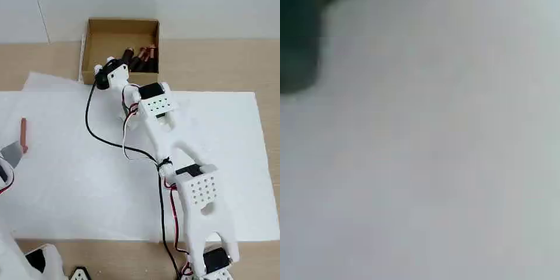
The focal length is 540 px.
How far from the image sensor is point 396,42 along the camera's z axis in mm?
140

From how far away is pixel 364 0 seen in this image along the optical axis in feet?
0.45

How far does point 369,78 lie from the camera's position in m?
0.14

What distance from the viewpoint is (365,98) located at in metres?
0.14

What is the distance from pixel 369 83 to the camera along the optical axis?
0.14m

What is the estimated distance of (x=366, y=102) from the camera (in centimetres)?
14.2
